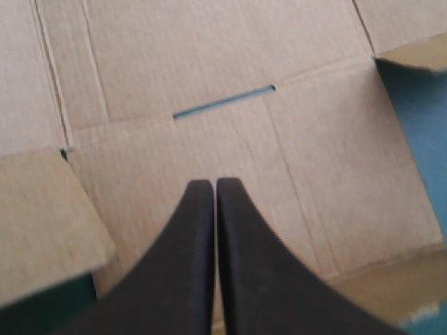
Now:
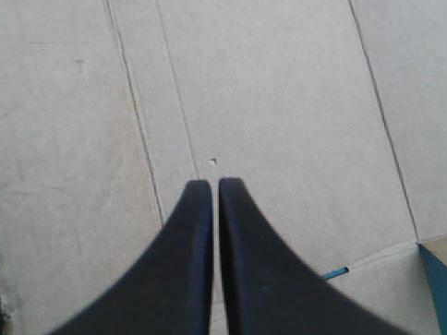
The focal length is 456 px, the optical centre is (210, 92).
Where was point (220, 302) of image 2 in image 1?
[109, 118]
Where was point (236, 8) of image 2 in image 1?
out of view
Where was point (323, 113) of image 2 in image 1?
out of view
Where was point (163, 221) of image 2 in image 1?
[44, 35]
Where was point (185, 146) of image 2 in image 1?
out of view
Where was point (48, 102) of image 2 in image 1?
out of view
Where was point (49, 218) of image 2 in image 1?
out of view
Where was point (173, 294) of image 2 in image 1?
on the gripper
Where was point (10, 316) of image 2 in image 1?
out of view
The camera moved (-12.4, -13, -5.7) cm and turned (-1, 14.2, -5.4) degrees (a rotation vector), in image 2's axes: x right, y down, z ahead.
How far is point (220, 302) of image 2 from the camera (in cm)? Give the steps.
Same point in image 1: (109, 118)
Lens distortion: small
Corrected for the turn = (109, 118) rotated by (1, -14.2, 5.4) degrees = (-21, 96)
Disparity in x = -21 - 220 = -241 px
Pixels from centre = -21 - 210 = -231 px
Depth = (focal length * move right - pixels from centre * move ahead) / disparity = (456 * (-12.4) - (-231) * (-5.7)) / (-241) = (-5654.4 - 1316.7) / (-241) = -6971.1 / (-241) = 28.9 cm
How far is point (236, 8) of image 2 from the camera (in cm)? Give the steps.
Same point in image 1: out of view, so can't triangulate
Depth ≈ 33.3 cm
